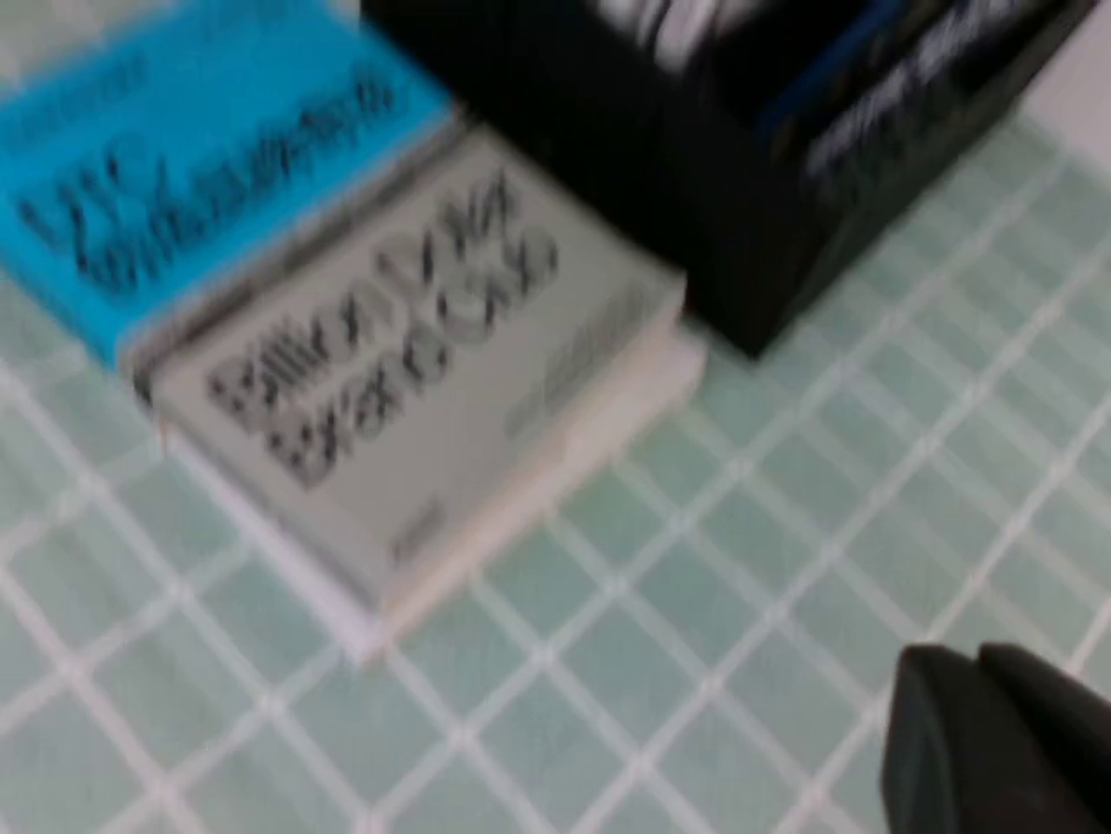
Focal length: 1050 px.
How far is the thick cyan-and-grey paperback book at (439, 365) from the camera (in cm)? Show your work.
Real size ≈ 11.1 cm
Opposite edges: (308, 237), (535, 459)
Apparent size = √((535 − 308)² + (459 − 237)²) = 318 px
Depth = focal length × real size ÷ apparent size = 1050 × 11.1 ÷ 318 = 36.7 cm
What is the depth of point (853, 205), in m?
0.347
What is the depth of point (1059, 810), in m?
0.080
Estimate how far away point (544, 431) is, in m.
0.348
